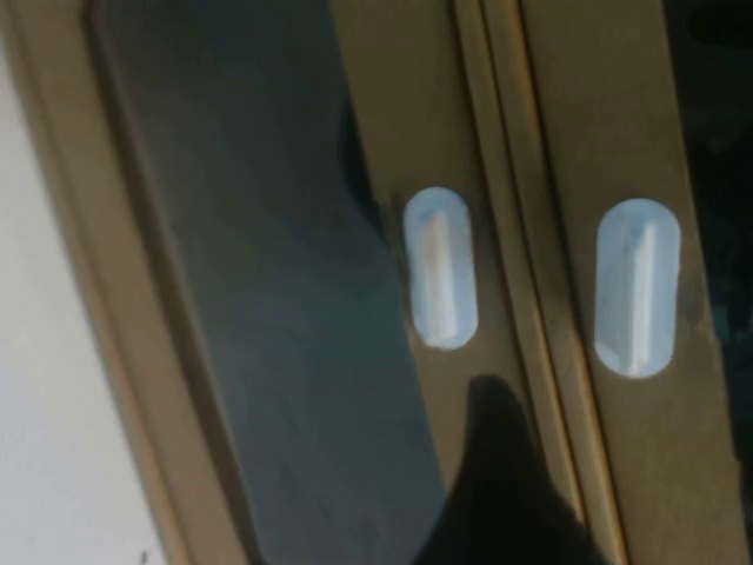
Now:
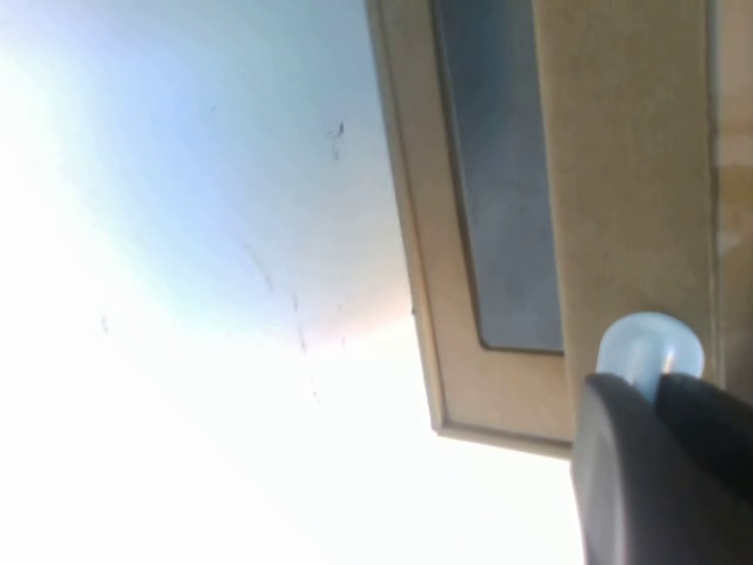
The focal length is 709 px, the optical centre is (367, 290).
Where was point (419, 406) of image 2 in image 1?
out of view
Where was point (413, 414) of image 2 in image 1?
out of view
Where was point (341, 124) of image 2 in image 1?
out of view
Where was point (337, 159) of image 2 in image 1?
out of view
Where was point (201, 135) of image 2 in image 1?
out of view
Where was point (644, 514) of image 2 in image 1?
on the gripper
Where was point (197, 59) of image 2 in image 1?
out of view
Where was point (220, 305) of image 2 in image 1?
out of view
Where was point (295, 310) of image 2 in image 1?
out of view
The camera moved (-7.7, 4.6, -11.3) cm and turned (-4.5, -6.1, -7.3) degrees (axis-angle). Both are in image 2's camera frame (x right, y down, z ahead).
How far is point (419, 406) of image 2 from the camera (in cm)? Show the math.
Match in image 1: out of view, so can't triangulate
Depth ≈ 37.9 cm
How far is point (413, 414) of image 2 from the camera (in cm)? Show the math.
Match in image 1: out of view, so can't triangulate
Depth ≈ 37.4 cm
